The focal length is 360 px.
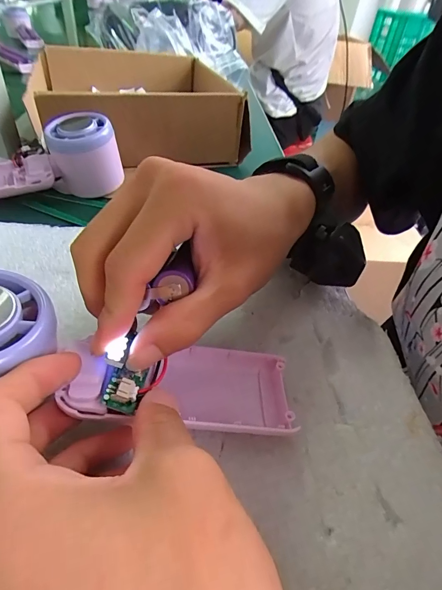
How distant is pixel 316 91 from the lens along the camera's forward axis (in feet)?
3.952

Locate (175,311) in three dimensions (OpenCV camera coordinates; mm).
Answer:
(-19, 7, 150)

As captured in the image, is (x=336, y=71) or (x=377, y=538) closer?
(x=377, y=538)

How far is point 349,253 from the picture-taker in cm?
21.7

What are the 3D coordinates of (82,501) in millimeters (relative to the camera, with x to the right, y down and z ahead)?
(-32, 48, 83)

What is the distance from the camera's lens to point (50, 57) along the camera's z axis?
1.473 ft

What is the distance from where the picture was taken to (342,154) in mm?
293

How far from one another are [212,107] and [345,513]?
363mm

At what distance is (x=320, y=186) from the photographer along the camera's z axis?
23.7cm

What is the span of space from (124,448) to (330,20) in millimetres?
1337

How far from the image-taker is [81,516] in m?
0.080

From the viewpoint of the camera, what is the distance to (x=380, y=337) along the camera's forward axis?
0.221m

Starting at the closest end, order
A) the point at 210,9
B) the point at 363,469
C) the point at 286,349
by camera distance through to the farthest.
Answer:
the point at 363,469
the point at 286,349
the point at 210,9

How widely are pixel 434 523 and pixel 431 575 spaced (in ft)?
0.064

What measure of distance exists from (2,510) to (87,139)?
281 millimetres

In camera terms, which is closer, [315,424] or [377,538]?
[377,538]

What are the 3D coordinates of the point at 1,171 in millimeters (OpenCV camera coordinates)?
(-196, -110, 318)

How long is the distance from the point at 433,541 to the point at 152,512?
0.127 m

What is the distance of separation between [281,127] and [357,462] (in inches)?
49.52

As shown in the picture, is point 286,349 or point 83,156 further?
point 83,156

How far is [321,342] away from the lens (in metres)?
0.213

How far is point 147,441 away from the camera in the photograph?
4.55 inches

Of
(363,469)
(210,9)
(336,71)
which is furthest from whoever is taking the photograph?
(336,71)
